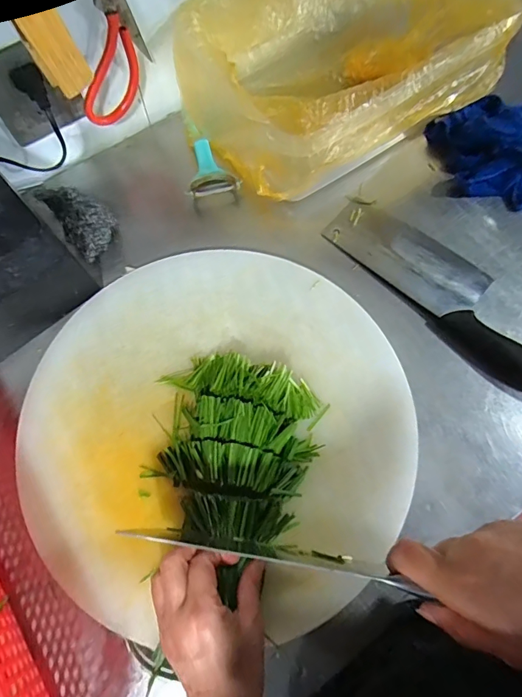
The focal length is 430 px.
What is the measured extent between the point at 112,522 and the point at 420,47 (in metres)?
0.656

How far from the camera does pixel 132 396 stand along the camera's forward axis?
41.4 cm

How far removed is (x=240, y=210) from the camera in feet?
1.754

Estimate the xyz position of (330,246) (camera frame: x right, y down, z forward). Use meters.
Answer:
(0.079, -0.116, 0.488)

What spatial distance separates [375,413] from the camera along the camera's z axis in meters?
0.414

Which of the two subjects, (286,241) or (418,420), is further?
(286,241)

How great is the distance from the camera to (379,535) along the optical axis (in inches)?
15.02

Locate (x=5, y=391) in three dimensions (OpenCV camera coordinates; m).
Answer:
(-0.262, 0.044, 0.439)

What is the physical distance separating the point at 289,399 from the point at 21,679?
0.313m

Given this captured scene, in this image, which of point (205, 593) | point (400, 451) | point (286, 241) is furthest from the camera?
point (286, 241)

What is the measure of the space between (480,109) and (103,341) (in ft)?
1.704

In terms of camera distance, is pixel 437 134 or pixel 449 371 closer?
pixel 449 371

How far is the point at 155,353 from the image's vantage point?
1.399ft

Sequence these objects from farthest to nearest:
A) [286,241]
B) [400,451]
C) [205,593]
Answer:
[286,241] → [400,451] → [205,593]

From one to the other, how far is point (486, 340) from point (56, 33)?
433 millimetres

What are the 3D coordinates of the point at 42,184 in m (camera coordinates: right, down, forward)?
(-0.268, -0.201, 0.522)

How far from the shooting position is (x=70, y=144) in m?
0.510

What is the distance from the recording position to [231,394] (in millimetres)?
385

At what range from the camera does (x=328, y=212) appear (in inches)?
20.05

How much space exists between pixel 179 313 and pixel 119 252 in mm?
135

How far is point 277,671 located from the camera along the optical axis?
360 millimetres

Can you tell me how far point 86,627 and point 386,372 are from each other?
1.161 ft

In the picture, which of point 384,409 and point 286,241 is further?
point 286,241
